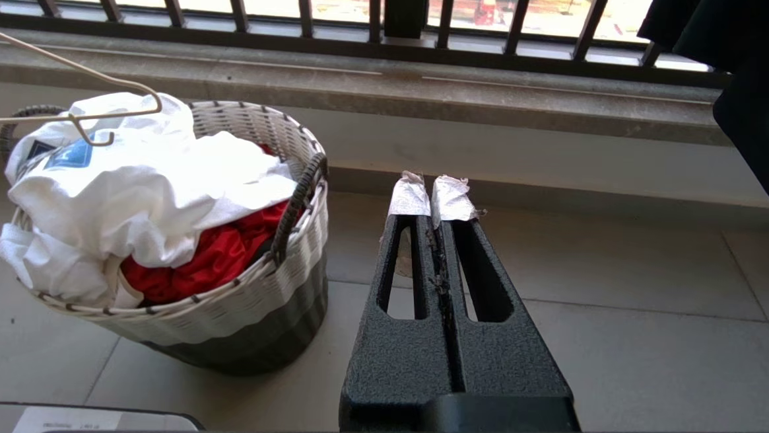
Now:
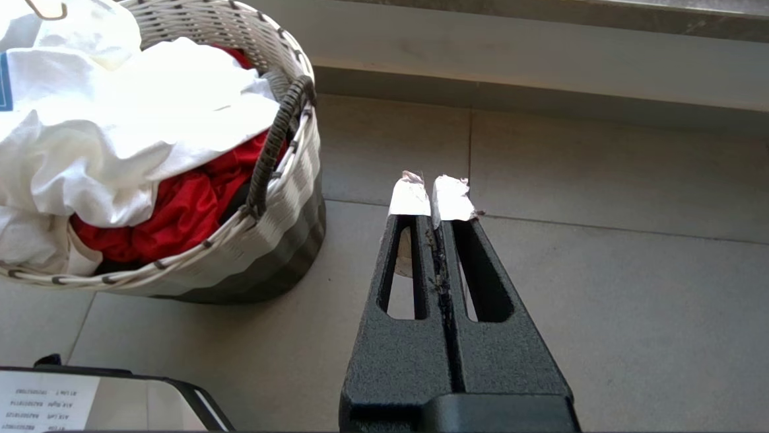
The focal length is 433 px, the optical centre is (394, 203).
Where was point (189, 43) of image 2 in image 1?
[228, 136]
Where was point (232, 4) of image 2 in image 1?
[263, 108]
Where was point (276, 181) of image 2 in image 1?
[295, 234]
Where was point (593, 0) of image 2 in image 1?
[549, 111]
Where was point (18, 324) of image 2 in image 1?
[24, 397]
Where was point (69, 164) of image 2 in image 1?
[136, 212]
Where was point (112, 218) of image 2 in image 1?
[162, 256]
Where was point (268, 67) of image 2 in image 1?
[287, 158]
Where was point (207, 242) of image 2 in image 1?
[236, 280]
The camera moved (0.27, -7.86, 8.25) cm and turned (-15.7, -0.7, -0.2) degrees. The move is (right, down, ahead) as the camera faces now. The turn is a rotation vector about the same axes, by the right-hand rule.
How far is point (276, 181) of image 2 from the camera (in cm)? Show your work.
Same point in image 1: (295, 234)
Lens distortion: small
With the camera's turn undone = (295, 234) rotated by (15.7, 0.7, 0.2) degrees = (299, 114)
Disparity in y = 114 - 181 = -67 px
Pixels from centre = 114 - 203 = -89 px
Depth = (focal length × move down - pixels from centre × move ahead) / disparity = (433 × (-7.86) - (-89) × 8.25) / (-67) = (-3403.38 - (-734.25)) / (-67) = -2669.13 / (-67) = 39.8 cm
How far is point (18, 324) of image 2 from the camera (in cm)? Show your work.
Same point in image 1: (24, 397)
Lens distortion: small
With the camera's turn undone = (24, 397) rotated by (15.7, 0.7, 0.2) degrees = (60, 265)
Disparity in y = 265 - 324 = -59 px
Pixels from centre = 265 - 203 = 62 px
Depth = (focal length × move down - pixels from centre × move ahead) / disparity = (433 × (-7.86) - 62 × 8.25) / (-59) = (-3403.38 - 511.5) / (-59) = -3914.88 / (-59) = 66.4 cm
